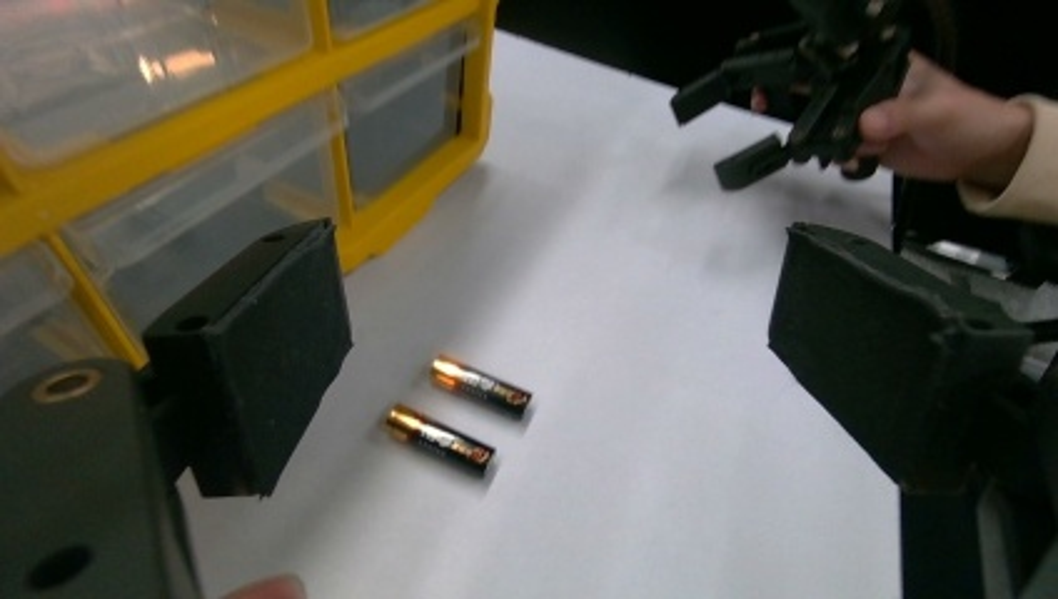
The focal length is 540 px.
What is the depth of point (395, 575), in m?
0.20
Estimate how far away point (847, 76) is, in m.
0.32
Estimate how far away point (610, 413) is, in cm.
26.6
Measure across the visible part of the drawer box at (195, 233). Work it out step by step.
Physical size ≈ 11.2 cm
Edge pixels: (96, 284), (330, 165)
Size in the image = √((330 − 96)² + (284 − 165)²) = 263 px
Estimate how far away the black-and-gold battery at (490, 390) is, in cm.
25.9
